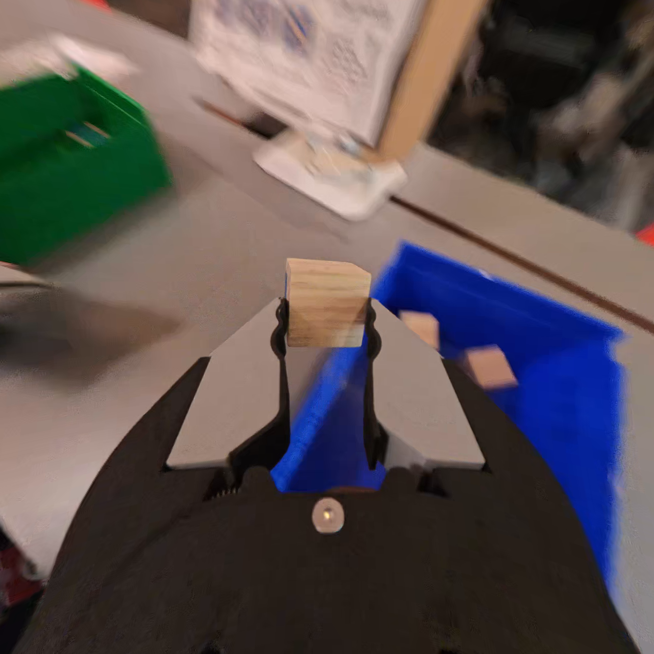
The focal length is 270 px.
> So how far away from us is the blue bin at (530,318) in this picture?
1: 17.7 centimeters
2: 27.2 centimeters
3: 41.8 centimeters
2: 27.2 centimeters
> So how far away from us is the wooden cube at (327,302) in this picture?
1: 13.0 centimeters
2: 7.0 centimeters
1: 13.0 centimeters
> So how far away from us is the surface at (633,228) in this picture?
1: 154.9 centimeters
2: 246.4 centimeters
1: 154.9 centimeters
> So how far away from us is the surface at (436,403) in this picture?
1: 7.7 centimeters
2: 15.4 centimeters
3: 3.8 centimeters
4: 30.8 centimeters
1: 7.7 centimeters
> So how far away from us is the surface at (18,80) in this picture?
1: 67.2 centimeters
2: 22.7 centimeters
3: 13.2 centimeters
4: 39.1 centimeters
4: 39.1 centimeters
> So how far away from us is the surface at (234,76) in this picture?
1: 8.6 centimeters
2: 17.4 centimeters
3: 35.1 centimeters
3: 35.1 centimeters
> Say the depth of the surface at (203,252).
1: 128.0 centimeters
2: 38.9 centimeters
3: 70.5 centimeters
2: 38.9 centimeters
